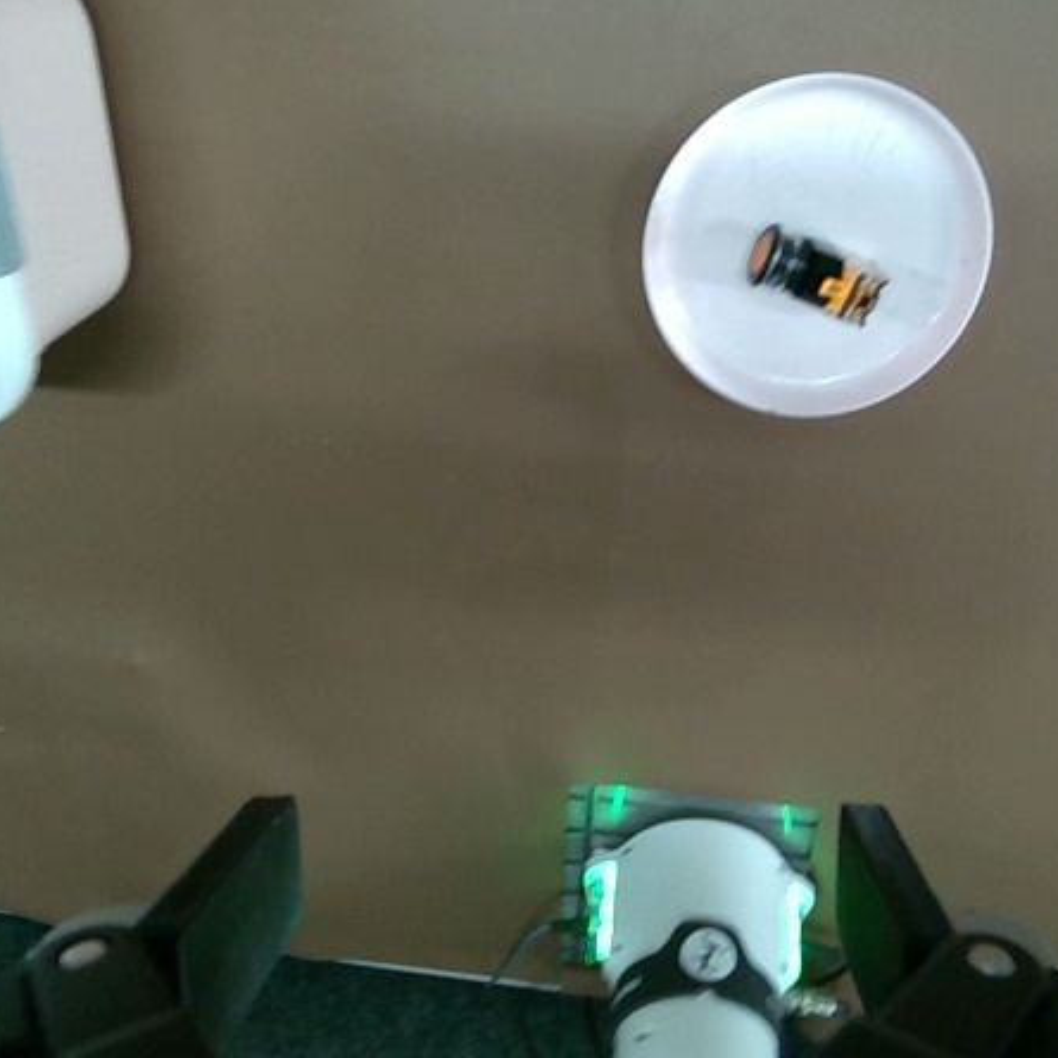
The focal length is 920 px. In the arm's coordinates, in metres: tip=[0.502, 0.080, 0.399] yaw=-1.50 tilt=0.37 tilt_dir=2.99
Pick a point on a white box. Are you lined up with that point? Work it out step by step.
White box: at (1, 248)
Where the gripper would land: (667, 276)
Error right in the image ≈ -0.278 m
Error up in the image ≈ 0.046 m
Image right, in the arm's axes = (cos(yaw), sin(yaw)) = (cos(-1.50), sin(-1.50)) = (0.071, -0.997)
Image up, in the arm's axes = (-sin(yaw), cos(yaw)) = (0.997, 0.071)
Move = error right * image right + error up * image up = -0.278 * (0.071, -0.997) + 0.046 * (0.997, 0.071) = (0.026, 0.280) m
Goal = tip + move = (0.502, 0.080) + (0.026, 0.280) = (0.528, 0.360) m
Distance to move = sqrt(0.026^2 + 0.280^2) = 0.281 m
Lined up (within 0.02 m)? 0.281 >= 0.02, so no
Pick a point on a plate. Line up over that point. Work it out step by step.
Plate: at (835, 155)
Where the gripper would land: (667, 276)
Error right in the image ≈ 0.090 m
Error up in the image ≈ 0.064 m
Image right, in the arm's axes = (cos(yaw), sin(yaw)) = (cos(-1.50), sin(-1.50)) = (0.071, -0.997)
Image up, in the arm's axes = (-sin(yaw), cos(yaw)) = (0.997, 0.071)
Move = error right * image right + error up * image up = 0.090 * (0.071, -0.997) + 0.064 * (0.997, 0.071) = (0.070, -0.085) m
Goal = tip + move = (0.502, 0.080) + (0.070, -0.085) = (0.572, -0.005) m
Distance to move = sqrt(0.070^2 + (-0.085)^2) = 0.110 m
Already lined up (within 0.02 m)? 0.110 >= 0.02, so no
